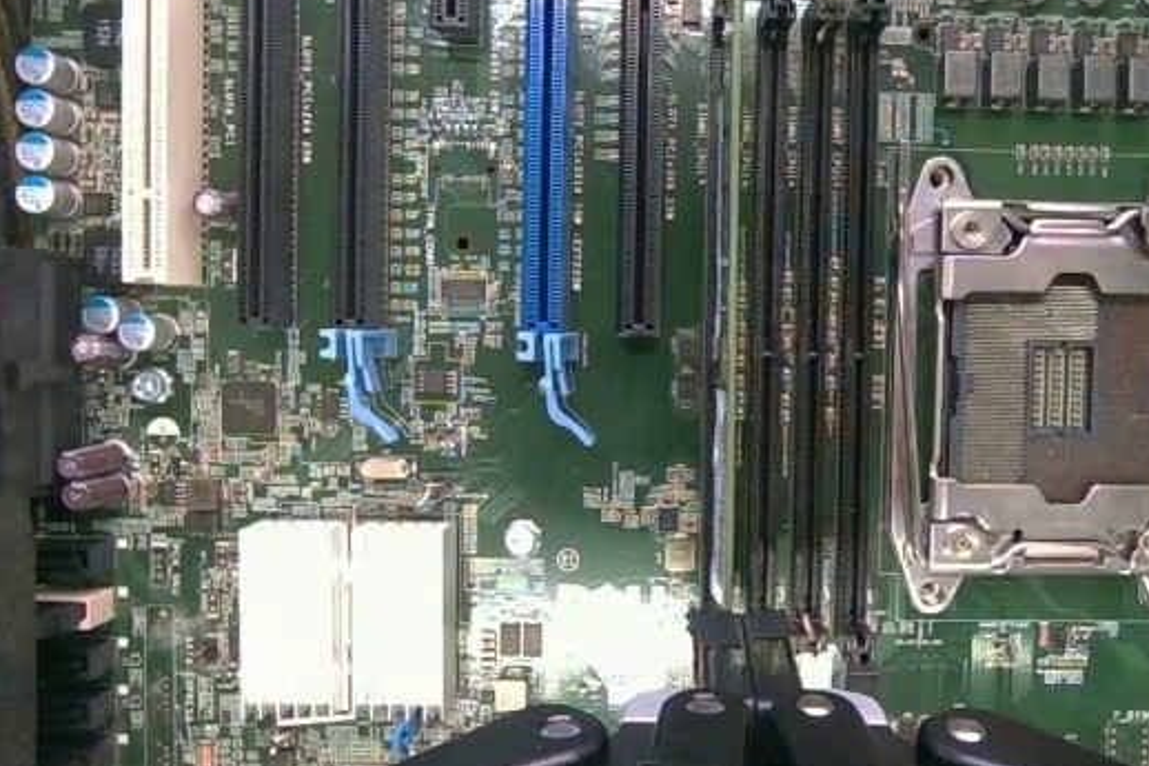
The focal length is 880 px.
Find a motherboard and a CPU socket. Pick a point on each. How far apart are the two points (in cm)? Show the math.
Motherboard: at (566, 238), depth ≈ 19.2 cm
CPU socket: at (1065, 431), depth ≈ 19.8 cm
Gap across the image ≈ 12.0 cm
Depth gap = 19.8 - 19.2 = 0.6 cm
Total distance = √(gap across the image² + depth gap²) = √(12.0² + 0.6²) = 12.0 cm
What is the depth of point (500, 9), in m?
0.195
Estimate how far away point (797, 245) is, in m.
0.197
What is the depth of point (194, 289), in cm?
19.4
